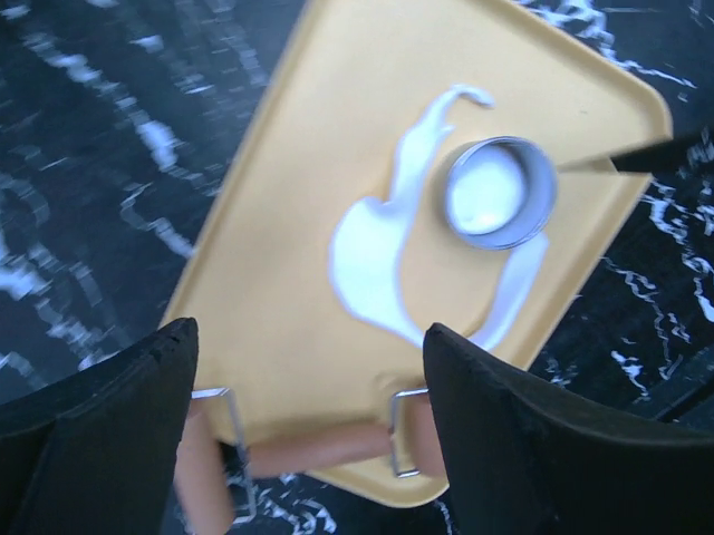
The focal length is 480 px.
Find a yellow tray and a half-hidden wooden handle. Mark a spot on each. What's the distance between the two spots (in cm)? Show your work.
Yellow tray: pixel (312, 367), depth ≈ 31.5 cm
Half-hidden wooden handle: pixel (353, 443), depth ≈ 30.1 cm
Gap in the image plane ≈ 5.1 cm
Depth gap = 31.5 - 30.1 = 1.4 cm
Distance = √(gap in the image plane² + depth gap²) = √(5.1² + 1.4²) = 5.3 cm
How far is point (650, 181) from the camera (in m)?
0.297
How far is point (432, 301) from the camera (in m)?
0.307
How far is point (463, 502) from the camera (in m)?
0.109
